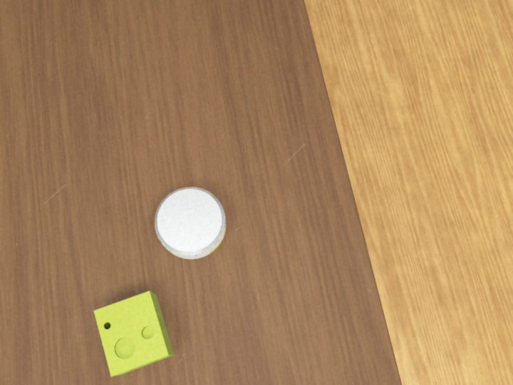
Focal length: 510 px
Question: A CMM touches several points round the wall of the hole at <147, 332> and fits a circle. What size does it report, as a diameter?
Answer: 1.4 centimetres

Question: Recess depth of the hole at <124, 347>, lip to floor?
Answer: 0.5 centimetres

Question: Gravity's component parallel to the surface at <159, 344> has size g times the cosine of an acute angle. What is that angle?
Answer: 89°

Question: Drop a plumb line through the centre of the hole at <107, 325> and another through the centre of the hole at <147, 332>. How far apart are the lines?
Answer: 4.6 centimetres

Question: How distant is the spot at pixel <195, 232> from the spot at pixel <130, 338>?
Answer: 13.8 centimetres

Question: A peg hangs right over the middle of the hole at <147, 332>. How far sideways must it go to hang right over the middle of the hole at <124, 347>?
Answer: 2.9 centimetres

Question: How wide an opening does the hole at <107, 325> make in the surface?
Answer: 0.8 centimetres

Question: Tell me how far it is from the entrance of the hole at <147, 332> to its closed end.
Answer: 0.7 centimetres

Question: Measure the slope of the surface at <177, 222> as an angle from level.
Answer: 0°

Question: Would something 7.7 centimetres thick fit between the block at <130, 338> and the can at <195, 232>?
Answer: No

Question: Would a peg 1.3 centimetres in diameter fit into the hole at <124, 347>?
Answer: Yes

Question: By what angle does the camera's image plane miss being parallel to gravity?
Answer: 73°

